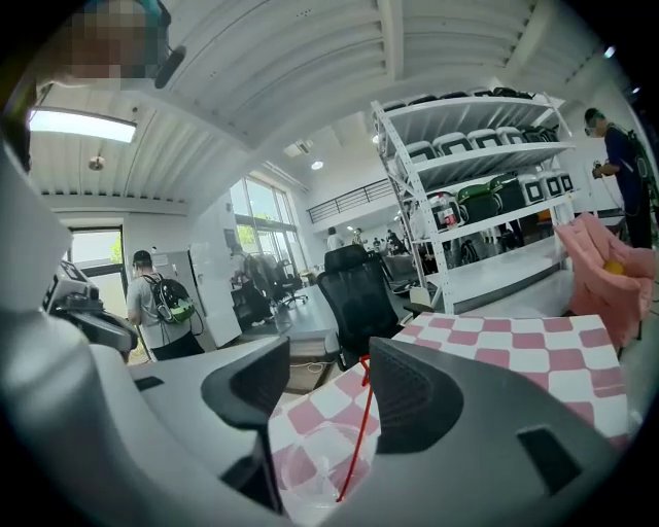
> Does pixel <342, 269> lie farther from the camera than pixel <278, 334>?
Nope
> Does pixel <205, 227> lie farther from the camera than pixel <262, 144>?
Yep
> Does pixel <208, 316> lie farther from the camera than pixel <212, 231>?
Nope
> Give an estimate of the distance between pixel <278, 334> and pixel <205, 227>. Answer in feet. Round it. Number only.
9
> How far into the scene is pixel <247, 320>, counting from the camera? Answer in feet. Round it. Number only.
10
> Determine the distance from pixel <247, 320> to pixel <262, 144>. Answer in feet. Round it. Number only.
10
